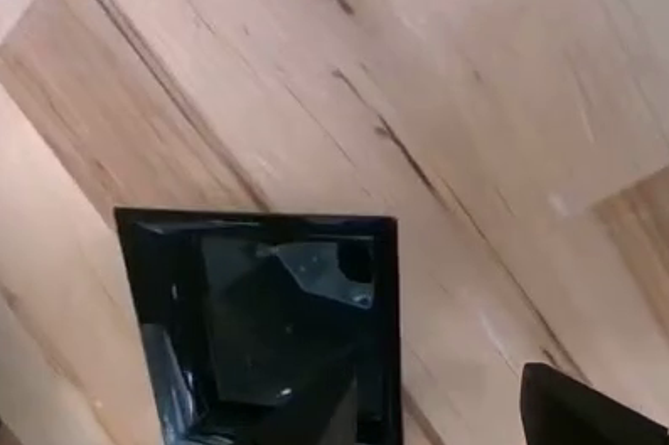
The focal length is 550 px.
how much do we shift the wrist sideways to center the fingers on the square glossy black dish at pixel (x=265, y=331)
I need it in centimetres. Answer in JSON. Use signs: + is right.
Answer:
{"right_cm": -4.2}
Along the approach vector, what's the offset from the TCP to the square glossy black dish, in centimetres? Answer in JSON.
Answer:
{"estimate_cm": 2.3}
